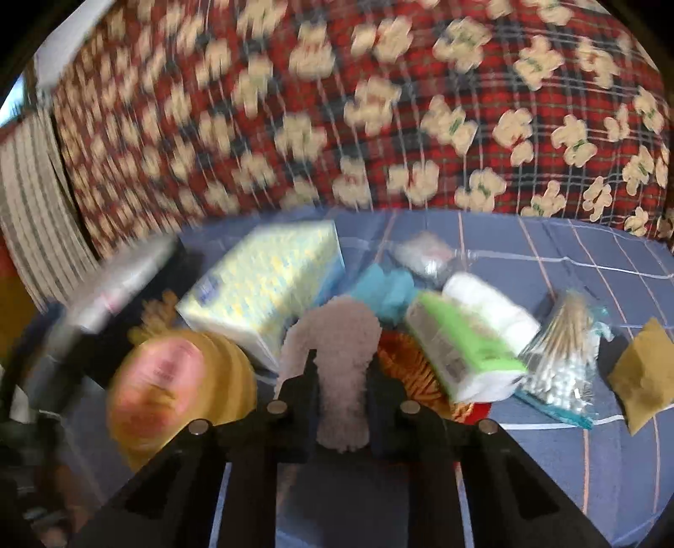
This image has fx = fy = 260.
distance camera to pixel x=229, y=319 (cm): 15.7
est. distance pixel x=229, y=319 to pixel x=127, y=350 (cm): 15.7
pixel x=415, y=116 depth estimate (cm): 26.0
pixel x=384, y=145 camera range (cm): 30.0
less depth (pixel x=213, y=386 vs pixel x=127, y=350): pixel x=213, y=386
pixel x=522, y=346 distance from viewpoint (cm): 13.1
pixel x=384, y=145 → pixel x=465, y=374 length (cm): 30.3
